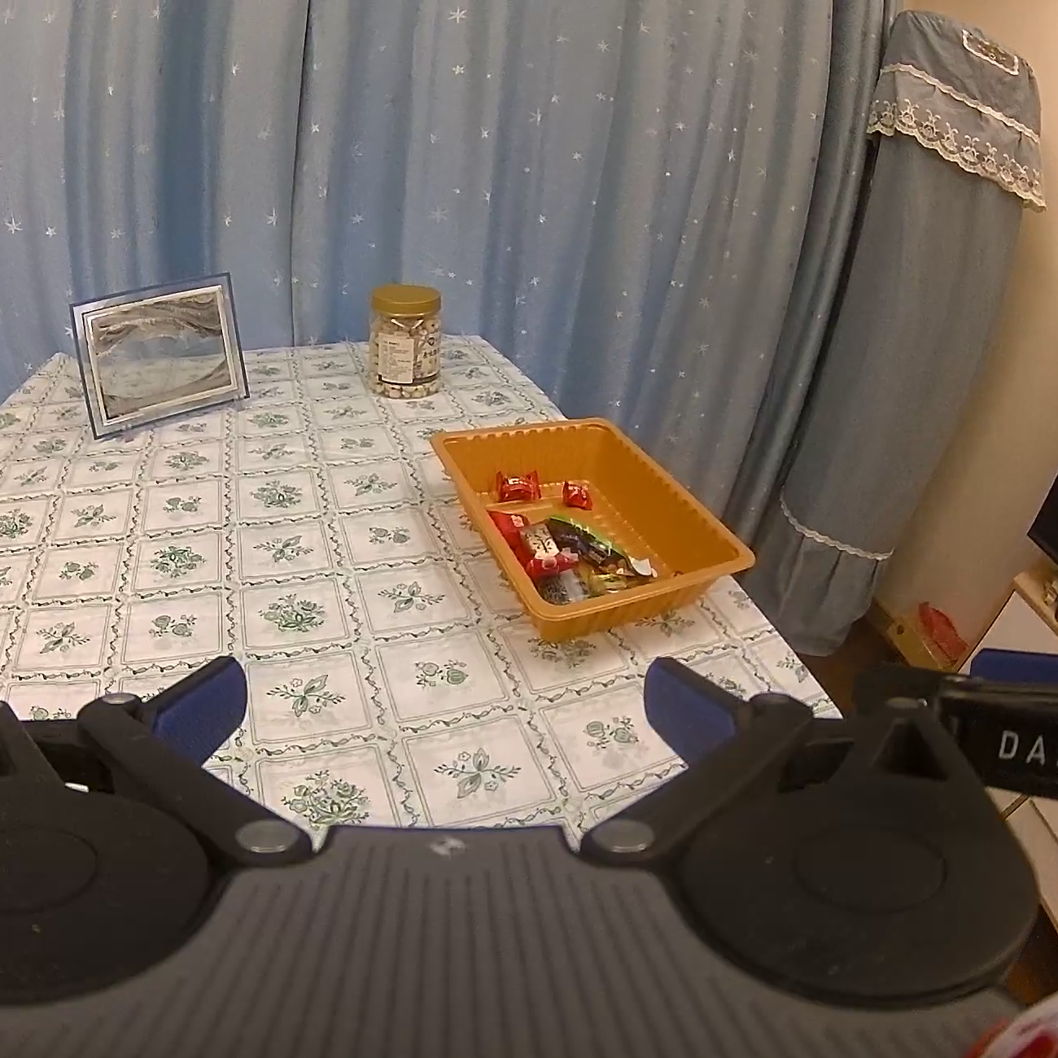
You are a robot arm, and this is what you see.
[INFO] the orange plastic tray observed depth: 59.1cm
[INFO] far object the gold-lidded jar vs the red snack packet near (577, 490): the gold-lidded jar
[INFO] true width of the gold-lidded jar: 9.3cm
